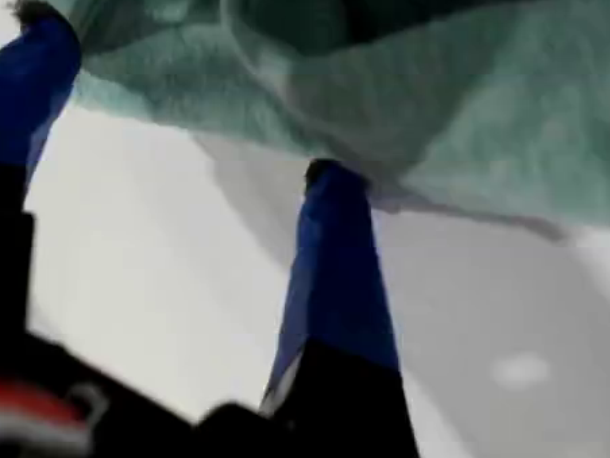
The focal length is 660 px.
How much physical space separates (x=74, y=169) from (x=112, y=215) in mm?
19

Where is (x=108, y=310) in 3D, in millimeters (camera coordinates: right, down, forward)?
(-67, 28, 228)

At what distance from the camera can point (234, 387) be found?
217mm

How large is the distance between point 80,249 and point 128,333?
0.03 metres

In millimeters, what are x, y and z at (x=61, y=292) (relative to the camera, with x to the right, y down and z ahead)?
(-86, 22, 238)

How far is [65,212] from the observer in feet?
0.71

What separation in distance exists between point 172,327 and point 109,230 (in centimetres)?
3.7

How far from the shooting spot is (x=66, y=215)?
0.714 feet

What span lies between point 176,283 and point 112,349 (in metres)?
0.05

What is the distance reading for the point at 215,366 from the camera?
0.22 metres

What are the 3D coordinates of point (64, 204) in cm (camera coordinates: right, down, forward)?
(-7.8, -0.8, 21.6)

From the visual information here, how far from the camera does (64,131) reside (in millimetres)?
204

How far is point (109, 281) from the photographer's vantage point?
0.22m

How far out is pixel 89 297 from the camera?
23.0cm

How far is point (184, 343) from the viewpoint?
0.22 m

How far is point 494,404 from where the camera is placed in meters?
0.17
